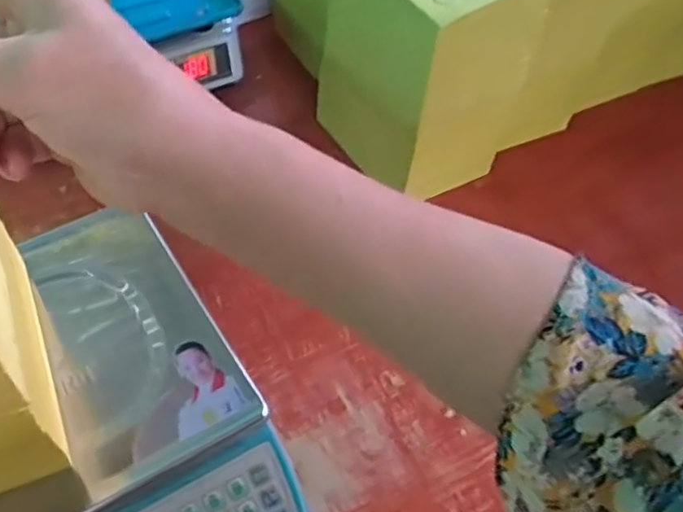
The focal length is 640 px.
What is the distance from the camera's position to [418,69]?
567 mm

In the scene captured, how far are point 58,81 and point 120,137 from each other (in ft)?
0.092

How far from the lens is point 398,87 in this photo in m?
0.601

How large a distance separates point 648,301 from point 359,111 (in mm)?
422

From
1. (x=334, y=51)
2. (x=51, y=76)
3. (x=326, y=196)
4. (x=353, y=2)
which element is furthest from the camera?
(x=334, y=51)

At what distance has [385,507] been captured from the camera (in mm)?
515

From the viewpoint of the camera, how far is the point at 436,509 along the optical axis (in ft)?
1.727

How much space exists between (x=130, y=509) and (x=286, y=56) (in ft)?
2.090

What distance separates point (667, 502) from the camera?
265 millimetres

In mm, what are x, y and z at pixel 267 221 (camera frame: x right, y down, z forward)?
(-30, -13, 244)

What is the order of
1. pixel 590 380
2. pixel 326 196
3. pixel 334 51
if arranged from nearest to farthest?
1. pixel 326 196
2. pixel 590 380
3. pixel 334 51

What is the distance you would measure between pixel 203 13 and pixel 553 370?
23.54 inches

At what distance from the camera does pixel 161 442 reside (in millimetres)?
419

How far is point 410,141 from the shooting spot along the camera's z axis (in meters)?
0.625

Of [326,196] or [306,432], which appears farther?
[306,432]

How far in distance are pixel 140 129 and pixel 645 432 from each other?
8.64 inches

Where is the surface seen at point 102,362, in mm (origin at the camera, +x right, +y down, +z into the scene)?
(-176, 79, 443)

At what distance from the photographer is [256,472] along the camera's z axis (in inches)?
17.49

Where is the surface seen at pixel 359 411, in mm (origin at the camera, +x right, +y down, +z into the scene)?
(11, 131, 556)

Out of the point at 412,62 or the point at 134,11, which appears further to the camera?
the point at 134,11

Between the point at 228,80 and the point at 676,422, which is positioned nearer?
the point at 676,422

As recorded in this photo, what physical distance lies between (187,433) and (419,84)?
1.158 ft

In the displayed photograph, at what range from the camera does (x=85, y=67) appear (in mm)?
206
